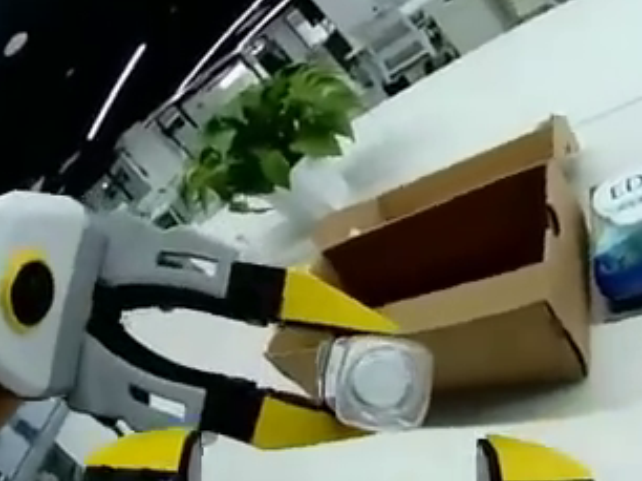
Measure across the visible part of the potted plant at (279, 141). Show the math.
True span ~ 24.3 cm
Edge pixels: (204, 128), (338, 152)
Apparent span = sqrt((338 - 204)**2 + (152 - 128)**2) = 136 px
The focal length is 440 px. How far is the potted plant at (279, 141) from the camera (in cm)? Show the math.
Depth = focal length * true span / apparent span = 440 * 24.3 / 136 = 78.6 cm
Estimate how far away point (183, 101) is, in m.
5.19
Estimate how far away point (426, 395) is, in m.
0.12
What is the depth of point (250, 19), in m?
5.23
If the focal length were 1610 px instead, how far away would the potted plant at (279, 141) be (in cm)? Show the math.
Depth = focal length * true span / apparent span = 1610 * 24.3 / 136 = 287.7 cm
